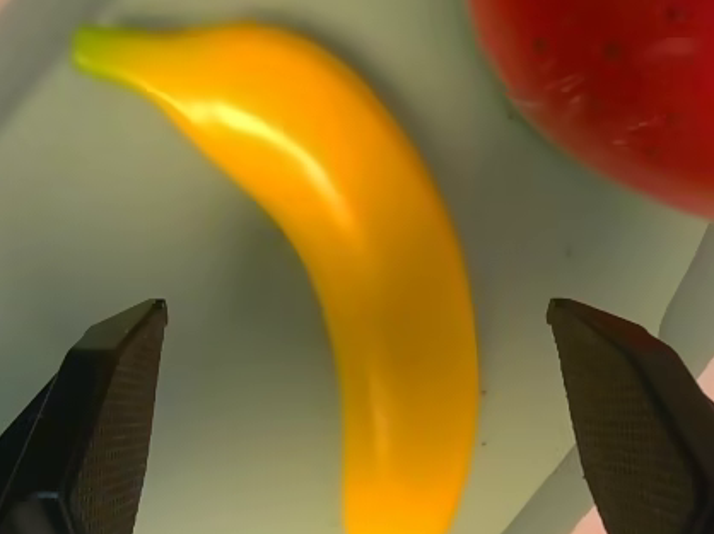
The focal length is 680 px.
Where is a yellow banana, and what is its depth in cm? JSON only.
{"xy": [289, 121], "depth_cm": 15.0}
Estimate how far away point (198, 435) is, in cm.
17.1
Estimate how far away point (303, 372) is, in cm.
17.4
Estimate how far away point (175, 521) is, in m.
0.18
